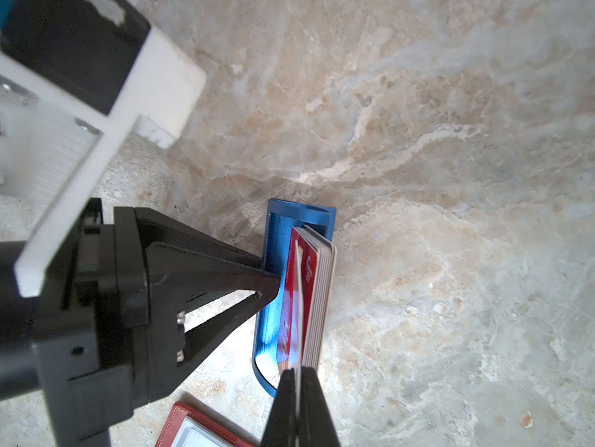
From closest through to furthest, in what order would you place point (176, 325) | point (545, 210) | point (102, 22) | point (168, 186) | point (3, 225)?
point (102, 22), point (176, 325), point (545, 210), point (168, 186), point (3, 225)

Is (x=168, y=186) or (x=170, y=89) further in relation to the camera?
(x=168, y=186)

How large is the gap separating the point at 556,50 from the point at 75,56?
8.47 inches

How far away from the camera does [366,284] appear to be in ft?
0.555

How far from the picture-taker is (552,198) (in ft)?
0.480

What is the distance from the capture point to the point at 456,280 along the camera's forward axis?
6.27 inches

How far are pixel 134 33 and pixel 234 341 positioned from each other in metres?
0.179

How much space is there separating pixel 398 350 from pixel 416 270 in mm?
55

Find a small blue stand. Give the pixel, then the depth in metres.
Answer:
[274,239], 0.157 metres

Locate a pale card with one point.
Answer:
(298, 310)

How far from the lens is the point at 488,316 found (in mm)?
158

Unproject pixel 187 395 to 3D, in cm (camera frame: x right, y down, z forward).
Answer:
(-9.4, 13.7, 20.5)

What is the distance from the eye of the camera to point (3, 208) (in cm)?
21.4

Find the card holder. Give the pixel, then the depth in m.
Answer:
[185,421], 0.200 m

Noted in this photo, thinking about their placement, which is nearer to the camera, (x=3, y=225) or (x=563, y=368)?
(x=563, y=368)

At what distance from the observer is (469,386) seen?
0.164 metres

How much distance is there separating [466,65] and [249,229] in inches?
6.31

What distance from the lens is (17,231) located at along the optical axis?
214mm

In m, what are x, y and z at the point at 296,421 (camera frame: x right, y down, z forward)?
(0.000, 0.054, 0.070)

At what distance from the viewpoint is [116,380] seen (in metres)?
0.083
